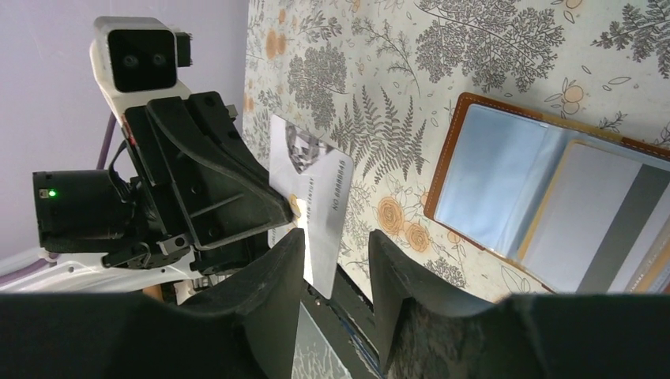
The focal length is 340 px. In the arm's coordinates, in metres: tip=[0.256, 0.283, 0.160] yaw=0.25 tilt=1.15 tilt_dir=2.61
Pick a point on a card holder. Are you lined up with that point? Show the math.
Card holder: at (508, 142)
Going straight down, the gripper lands at: (339, 234)
Gap right in the picture ≈ -0.008 m, ignoring height (the point only appears right of the landing spot because of the viewpoint)
Gap up in the picture ≈ 0.037 m
Picture right, in the arm's axes = (cos(yaw), sin(yaw)) = (cos(0.25), sin(0.25)) = (0.969, 0.247)
Picture up, in the arm's axes = (-sin(yaw), cos(yaw)) = (-0.247, 0.969)
Move = gap right × picture right + gap up × picture up = -0.008 × (0.969, 0.247) + 0.037 × (-0.247, 0.969) = (-0.017, 0.034) m
Goal = tip + move = (0.256, 0.283) + (-0.017, 0.034) = (0.239, 0.317) m
Length of the move = √((-0.017)² + 0.034²) = 0.038 m
Lined up (within 0.02 m)? 0.038 ≥ 0.02, so no
